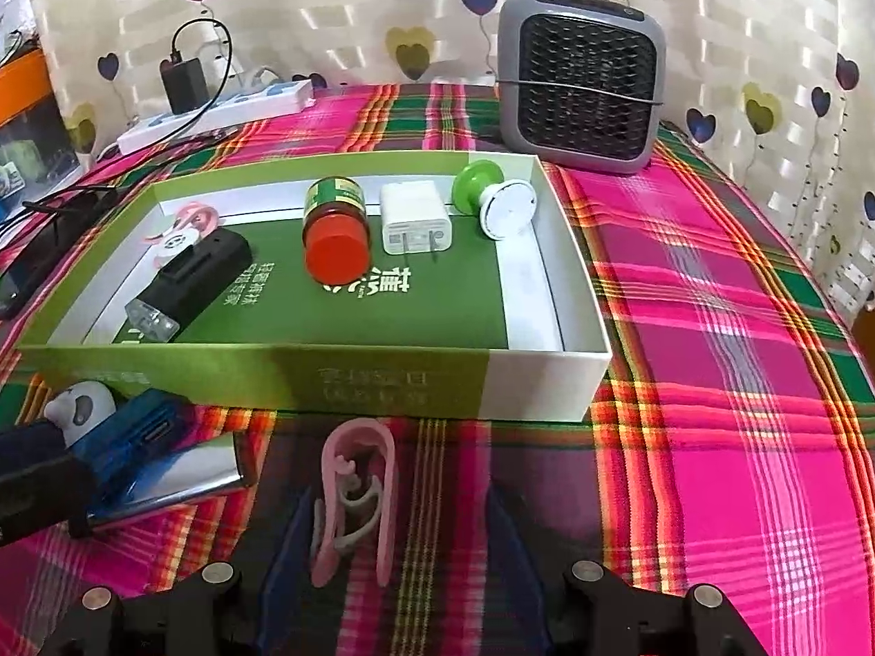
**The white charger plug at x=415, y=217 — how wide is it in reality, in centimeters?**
Around 3.1 cm

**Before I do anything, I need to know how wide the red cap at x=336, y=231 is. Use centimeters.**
Around 2.7 cm

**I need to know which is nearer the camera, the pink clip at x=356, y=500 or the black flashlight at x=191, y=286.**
The pink clip

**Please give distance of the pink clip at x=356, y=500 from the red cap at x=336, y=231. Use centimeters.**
Around 10.8 cm

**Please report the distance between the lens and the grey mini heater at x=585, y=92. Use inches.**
Around 8.3 in

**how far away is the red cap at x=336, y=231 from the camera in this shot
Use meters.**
Around 0.167 m

